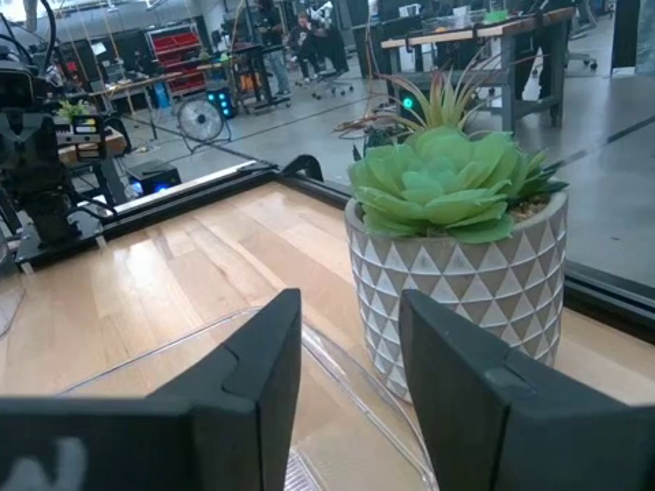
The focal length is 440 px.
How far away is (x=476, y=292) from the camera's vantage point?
23.5 centimetres

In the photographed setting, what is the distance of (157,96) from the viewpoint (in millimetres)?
4113

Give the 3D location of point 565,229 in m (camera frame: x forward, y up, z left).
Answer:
(0.242, 0.008, -0.127)

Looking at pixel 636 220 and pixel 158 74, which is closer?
pixel 636 220

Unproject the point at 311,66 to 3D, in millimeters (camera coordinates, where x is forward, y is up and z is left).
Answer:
(4452, 1794, 162)

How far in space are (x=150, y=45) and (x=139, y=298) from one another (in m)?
4.169

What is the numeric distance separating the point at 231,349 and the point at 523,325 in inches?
8.51

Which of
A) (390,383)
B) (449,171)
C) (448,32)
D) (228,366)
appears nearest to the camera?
(228,366)

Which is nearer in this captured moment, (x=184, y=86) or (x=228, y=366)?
(x=228, y=366)

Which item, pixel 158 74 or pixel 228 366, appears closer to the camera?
pixel 228 366

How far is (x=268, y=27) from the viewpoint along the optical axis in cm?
430.9

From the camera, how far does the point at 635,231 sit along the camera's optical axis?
2.015 meters

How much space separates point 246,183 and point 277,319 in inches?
29.14

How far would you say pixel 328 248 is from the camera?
20.68 inches

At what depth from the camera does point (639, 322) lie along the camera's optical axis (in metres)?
0.319

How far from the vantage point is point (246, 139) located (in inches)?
149.65

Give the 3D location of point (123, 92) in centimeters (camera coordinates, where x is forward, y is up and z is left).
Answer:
(395.1, 139.5, 185.6)

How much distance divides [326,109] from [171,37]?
158.2 cm

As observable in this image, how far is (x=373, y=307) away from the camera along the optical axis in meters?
0.277

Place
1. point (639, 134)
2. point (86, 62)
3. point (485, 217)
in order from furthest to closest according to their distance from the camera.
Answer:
point (86, 62) > point (639, 134) > point (485, 217)

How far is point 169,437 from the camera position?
34 mm

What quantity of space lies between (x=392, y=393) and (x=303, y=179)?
50.9 centimetres

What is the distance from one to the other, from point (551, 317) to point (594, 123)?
380.8 cm
